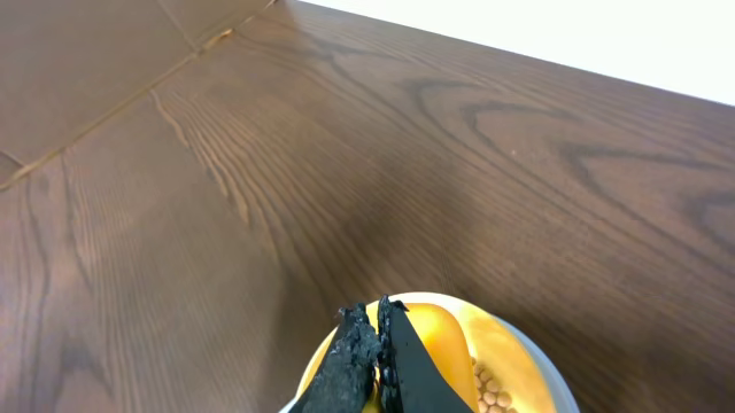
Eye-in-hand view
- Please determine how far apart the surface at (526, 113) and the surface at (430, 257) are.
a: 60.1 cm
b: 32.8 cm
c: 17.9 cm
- c
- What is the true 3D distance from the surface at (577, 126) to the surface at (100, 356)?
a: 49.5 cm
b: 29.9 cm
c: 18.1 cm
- a
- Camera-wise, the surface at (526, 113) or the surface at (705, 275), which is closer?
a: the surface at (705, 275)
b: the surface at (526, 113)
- a
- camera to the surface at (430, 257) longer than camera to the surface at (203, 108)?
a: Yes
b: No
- b
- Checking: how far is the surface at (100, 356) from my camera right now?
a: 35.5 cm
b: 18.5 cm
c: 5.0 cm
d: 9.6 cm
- a
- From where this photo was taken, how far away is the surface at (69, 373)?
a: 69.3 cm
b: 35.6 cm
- b
